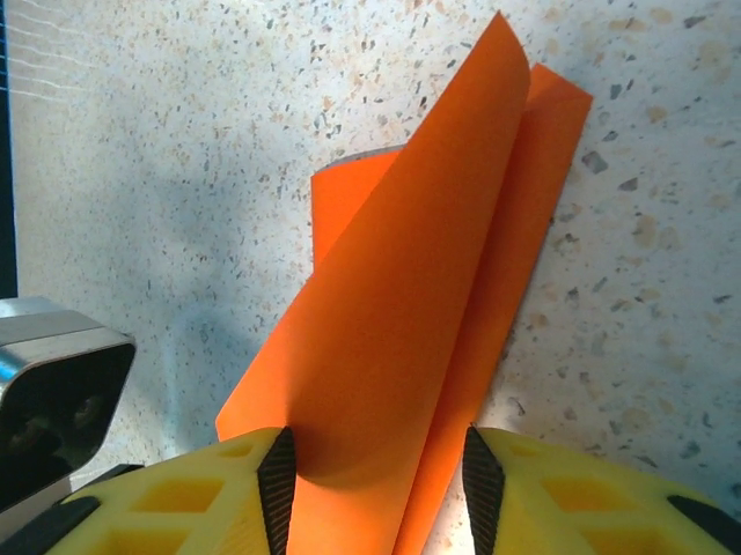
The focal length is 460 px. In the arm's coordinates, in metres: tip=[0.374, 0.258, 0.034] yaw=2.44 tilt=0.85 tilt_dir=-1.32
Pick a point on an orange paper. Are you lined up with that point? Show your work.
Orange paper: at (376, 363)
Going straight down, the gripper lands at: (378, 450)
Gap right in the image: about 0.002 m
Gap up in the image: about 0.019 m
Image right, in the arm's axes = (cos(yaw), sin(yaw)) = (cos(2.44), sin(2.44)) = (-0.764, 0.645)
Image up, in the arm's axes = (-sin(yaw), cos(yaw)) = (-0.645, -0.764)
Move = gap right * image right + gap up * image up = 0.002 * (-0.764, 0.645) + 0.019 * (-0.645, -0.764) = (-0.014, -0.013) m
Target = tip + move = (0.374, 0.258) + (-0.014, -0.013) = (0.360, 0.245) m
Length of the move = sqrt((-0.014)^2 + (-0.013)^2) = 0.019 m
Lined up (within 0.02 m)? 0.019 < 0.02, so yes
